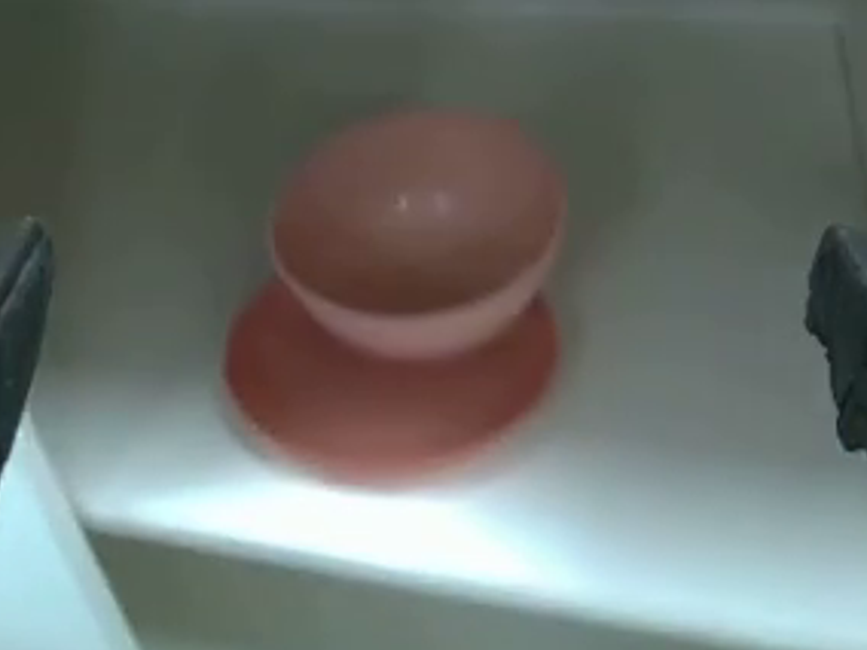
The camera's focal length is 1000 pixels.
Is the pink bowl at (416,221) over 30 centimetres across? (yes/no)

no

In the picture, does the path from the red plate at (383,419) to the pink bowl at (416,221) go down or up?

up

